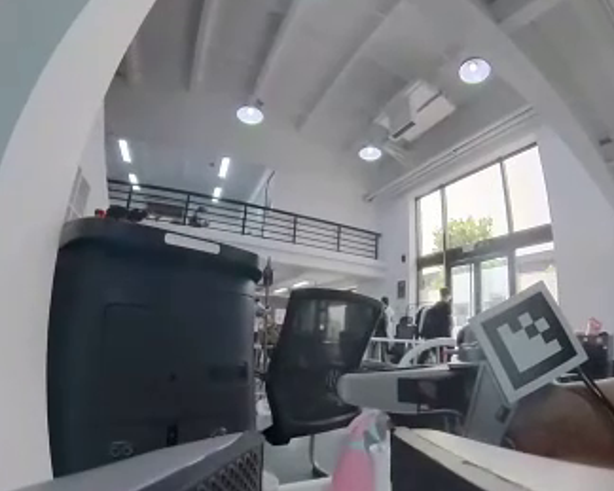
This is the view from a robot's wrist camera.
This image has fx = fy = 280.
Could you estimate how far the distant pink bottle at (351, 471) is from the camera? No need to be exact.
0.4 m

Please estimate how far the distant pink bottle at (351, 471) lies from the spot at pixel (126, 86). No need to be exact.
7.4 m

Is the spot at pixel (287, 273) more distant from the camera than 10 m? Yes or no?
no

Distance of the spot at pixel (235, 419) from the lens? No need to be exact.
0.7 m

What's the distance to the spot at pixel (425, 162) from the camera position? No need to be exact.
6.0 m

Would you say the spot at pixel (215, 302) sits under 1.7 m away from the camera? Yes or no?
yes

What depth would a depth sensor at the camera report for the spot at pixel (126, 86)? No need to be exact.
5.4 m

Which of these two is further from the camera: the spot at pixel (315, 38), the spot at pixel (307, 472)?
the spot at pixel (315, 38)

